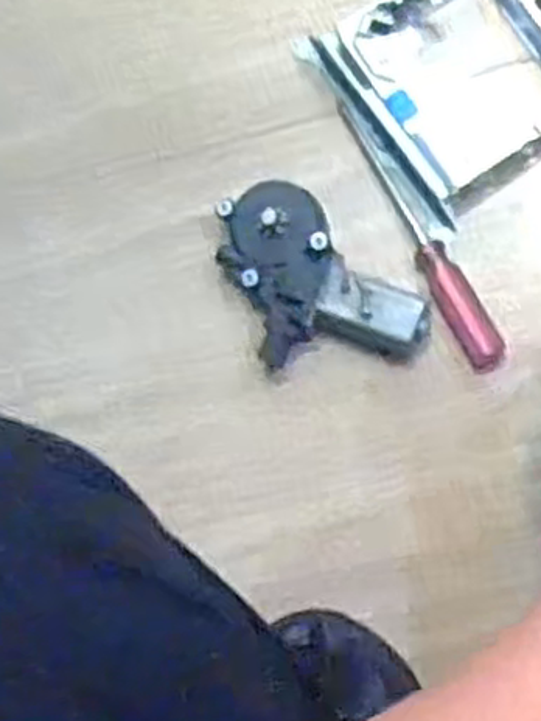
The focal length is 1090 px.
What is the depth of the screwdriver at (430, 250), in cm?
69.9
